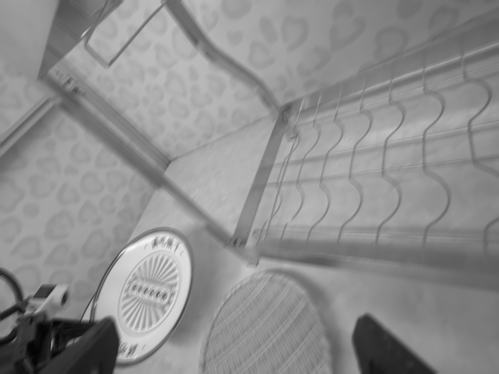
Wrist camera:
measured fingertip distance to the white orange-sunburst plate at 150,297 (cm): 35.3
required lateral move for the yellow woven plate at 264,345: right
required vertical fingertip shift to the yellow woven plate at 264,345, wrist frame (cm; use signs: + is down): 19.7
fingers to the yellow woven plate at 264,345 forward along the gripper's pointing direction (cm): 12.2
